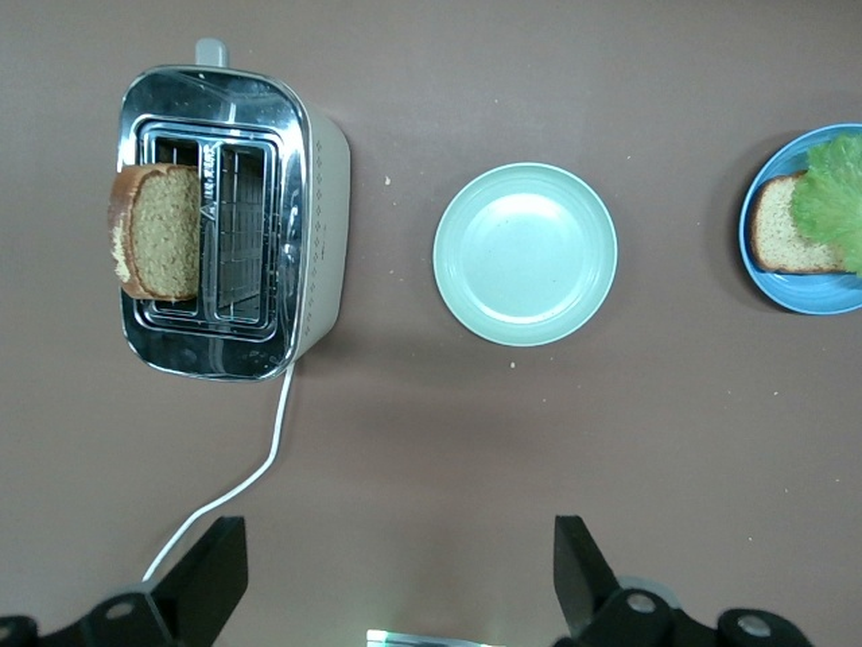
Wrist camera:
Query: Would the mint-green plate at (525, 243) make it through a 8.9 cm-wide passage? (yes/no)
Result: No.
